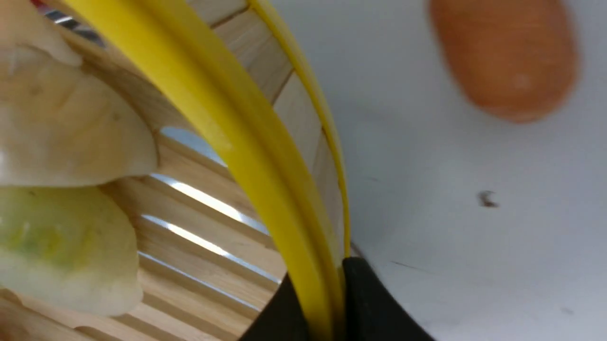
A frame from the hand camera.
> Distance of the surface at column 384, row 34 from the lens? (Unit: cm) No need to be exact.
27
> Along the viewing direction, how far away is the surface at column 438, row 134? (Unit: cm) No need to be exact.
26
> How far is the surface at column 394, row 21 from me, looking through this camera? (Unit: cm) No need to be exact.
26
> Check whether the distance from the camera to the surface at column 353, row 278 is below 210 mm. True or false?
True.
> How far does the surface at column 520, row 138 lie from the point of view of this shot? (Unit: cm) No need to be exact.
25
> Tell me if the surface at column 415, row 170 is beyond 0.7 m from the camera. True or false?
False.
